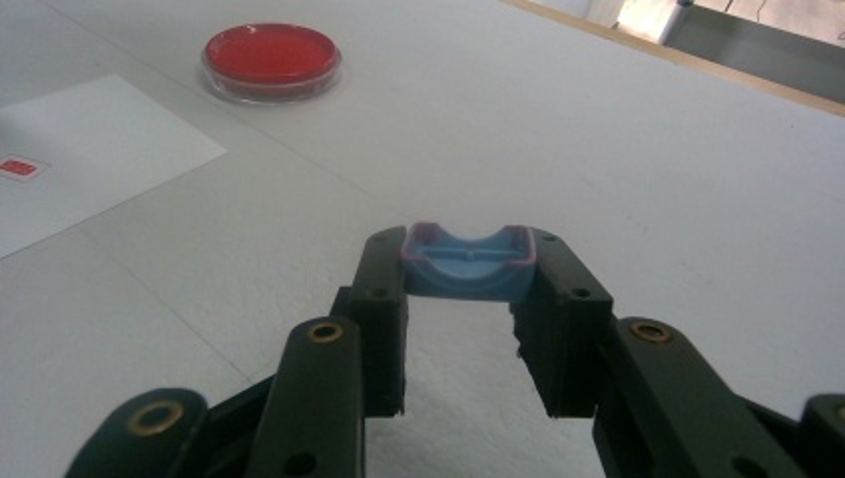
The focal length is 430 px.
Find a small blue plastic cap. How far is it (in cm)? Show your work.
Location: (469, 267)
Edges: (467, 298), (468, 239)
Apparent size = √((468 − 467)² + (298 − 239)²) = 59 px
Physical size ≈ 1.0 cm
Distance = focal length × physical size / apparent size = 430 × 1.0 / 59 = 7.3 cm
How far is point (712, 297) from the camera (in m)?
0.180
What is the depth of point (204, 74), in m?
0.256
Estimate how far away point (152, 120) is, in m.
0.220
